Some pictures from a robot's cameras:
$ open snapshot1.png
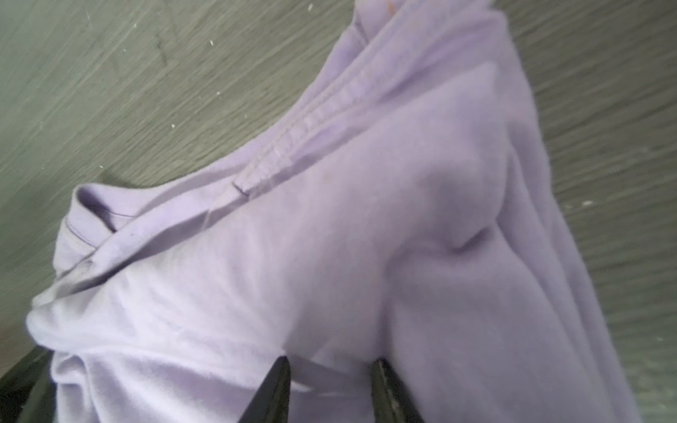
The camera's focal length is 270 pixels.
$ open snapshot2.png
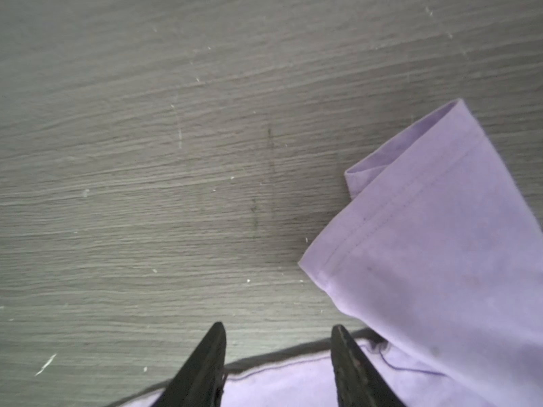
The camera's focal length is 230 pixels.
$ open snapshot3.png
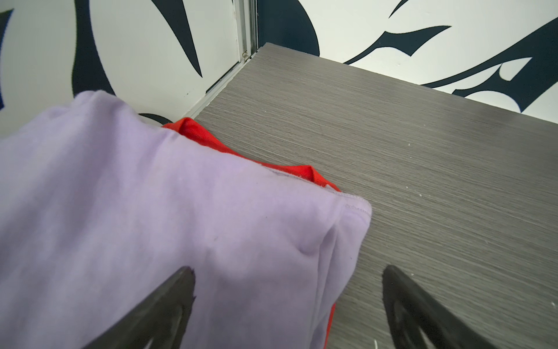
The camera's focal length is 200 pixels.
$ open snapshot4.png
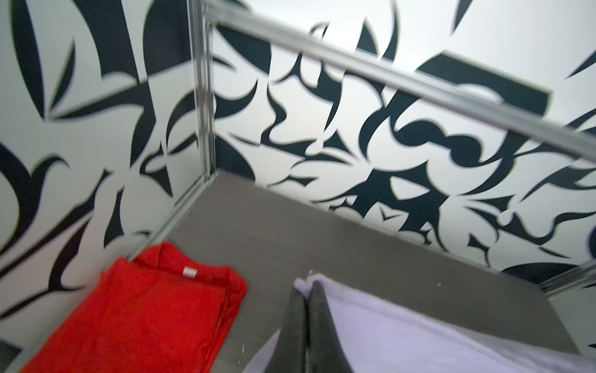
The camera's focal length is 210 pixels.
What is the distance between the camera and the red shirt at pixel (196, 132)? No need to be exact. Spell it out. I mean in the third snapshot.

Twenty-three centimetres

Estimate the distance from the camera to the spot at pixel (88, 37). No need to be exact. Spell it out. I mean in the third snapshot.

Nineteen centimetres

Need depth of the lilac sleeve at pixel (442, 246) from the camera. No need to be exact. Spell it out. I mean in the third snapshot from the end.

Ten centimetres

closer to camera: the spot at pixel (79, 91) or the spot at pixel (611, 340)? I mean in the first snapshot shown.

The spot at pixel (611, 340)

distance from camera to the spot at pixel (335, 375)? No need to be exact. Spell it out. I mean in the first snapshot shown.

Nine centimetres

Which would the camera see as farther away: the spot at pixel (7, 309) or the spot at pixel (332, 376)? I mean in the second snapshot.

The spot at pixel (7, 309)

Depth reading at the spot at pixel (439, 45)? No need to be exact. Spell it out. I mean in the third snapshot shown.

Thirty-four centimetres

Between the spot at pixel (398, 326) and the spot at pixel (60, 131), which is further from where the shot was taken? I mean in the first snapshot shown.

The spot at pixel (60, 131)

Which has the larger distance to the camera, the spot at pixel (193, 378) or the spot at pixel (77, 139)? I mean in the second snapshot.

The spot at pixel (77, 139)

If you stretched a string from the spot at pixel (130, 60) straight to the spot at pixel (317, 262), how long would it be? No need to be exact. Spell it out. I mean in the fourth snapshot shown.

Fifty-three centimetres

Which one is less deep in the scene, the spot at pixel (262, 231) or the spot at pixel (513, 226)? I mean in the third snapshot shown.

The spot at pixel (262, 231)

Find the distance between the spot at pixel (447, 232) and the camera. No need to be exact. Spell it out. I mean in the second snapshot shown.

Ten centimetres

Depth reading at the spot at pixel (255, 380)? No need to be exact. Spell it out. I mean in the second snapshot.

Fourteen centimetres

